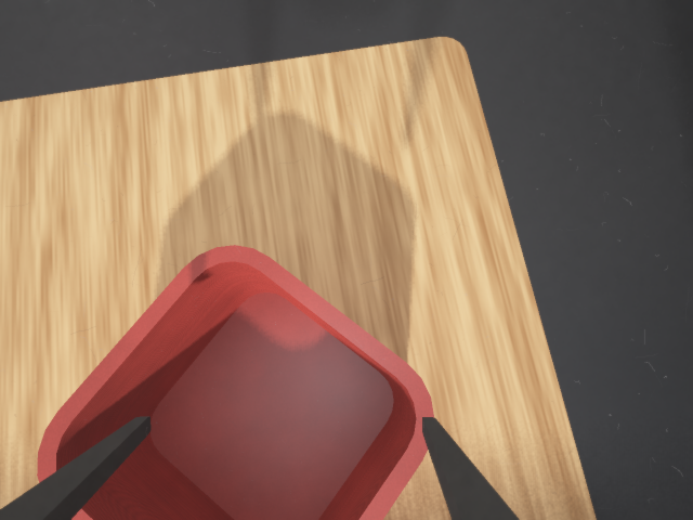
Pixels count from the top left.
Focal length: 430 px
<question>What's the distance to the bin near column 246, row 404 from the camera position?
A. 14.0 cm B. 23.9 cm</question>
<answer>B</answer>
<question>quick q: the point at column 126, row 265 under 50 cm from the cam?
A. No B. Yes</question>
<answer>B</answer>
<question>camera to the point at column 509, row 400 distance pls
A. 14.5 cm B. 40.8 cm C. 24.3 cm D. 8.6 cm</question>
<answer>C</answer>
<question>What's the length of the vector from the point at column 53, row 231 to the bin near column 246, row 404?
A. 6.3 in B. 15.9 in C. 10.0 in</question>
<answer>A</answer>
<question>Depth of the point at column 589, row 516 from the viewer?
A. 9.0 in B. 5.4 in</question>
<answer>A</answer>
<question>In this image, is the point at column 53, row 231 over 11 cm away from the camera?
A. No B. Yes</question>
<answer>B</answer>
